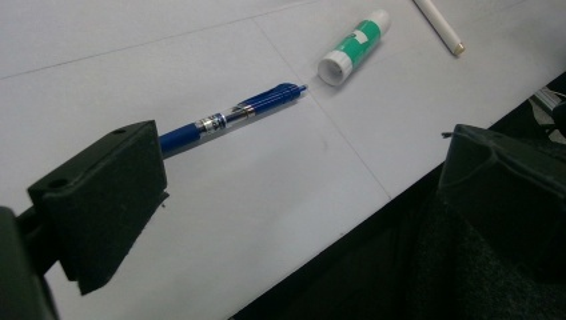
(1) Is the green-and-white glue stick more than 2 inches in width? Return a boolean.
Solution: false
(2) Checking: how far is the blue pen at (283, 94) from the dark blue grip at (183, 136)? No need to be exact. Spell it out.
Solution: three inches
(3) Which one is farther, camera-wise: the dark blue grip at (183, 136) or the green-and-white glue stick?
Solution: the green-and-white glue stick
